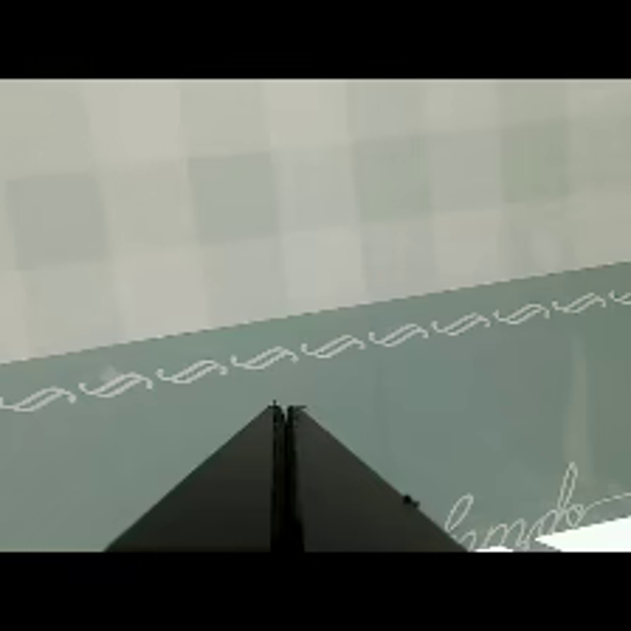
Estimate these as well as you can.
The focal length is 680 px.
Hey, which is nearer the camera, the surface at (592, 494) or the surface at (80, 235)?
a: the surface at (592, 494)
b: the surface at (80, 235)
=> b
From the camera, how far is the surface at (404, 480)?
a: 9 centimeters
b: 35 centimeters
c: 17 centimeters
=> b
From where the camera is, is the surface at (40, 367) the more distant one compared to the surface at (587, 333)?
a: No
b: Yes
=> a
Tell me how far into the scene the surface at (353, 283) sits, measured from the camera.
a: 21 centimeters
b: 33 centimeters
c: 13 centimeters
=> b
